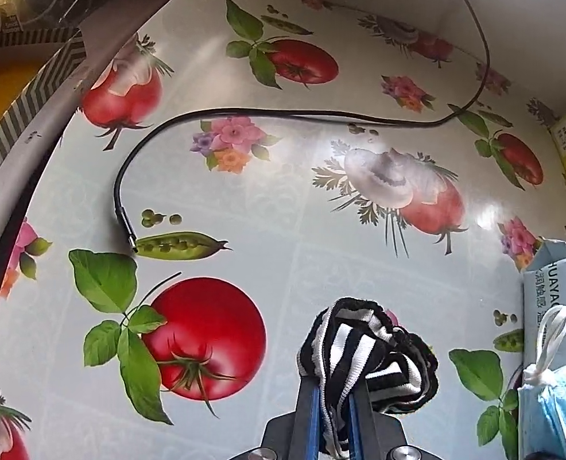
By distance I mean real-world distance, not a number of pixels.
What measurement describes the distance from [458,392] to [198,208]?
204mm

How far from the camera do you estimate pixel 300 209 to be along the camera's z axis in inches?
9.04

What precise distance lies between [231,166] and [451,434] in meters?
0.228

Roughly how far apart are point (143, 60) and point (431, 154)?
0.244 m

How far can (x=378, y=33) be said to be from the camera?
36.5 cm

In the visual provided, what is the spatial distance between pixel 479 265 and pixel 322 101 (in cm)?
18.3

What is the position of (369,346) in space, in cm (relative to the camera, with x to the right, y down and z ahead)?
(3.0, 4.0, 11.4)

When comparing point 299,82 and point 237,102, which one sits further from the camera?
point 299,82

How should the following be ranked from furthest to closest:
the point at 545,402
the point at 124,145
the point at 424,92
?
the point at 424,92 > the point at 124,145 > the point at 545,402

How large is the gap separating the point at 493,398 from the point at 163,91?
32.7 centimetres

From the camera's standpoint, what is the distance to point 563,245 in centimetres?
20.3

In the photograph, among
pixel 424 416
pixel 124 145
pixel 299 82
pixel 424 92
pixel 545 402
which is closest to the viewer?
pixel 545 402

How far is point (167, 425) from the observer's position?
158 millimetres

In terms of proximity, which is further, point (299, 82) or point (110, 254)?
point (299, 82)

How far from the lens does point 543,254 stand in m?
0.219

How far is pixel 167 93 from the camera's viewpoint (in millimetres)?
247

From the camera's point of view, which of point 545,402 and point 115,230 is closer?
point 545,402

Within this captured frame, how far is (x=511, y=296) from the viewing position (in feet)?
0.752

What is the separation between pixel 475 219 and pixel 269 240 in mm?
168

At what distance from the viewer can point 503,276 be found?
236 millimetres

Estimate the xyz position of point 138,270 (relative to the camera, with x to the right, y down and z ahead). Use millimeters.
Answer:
(-85, 21, 194)

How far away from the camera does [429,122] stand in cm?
29.8

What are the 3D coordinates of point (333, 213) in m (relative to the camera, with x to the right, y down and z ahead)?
(0.033, -0.011, 0.233)
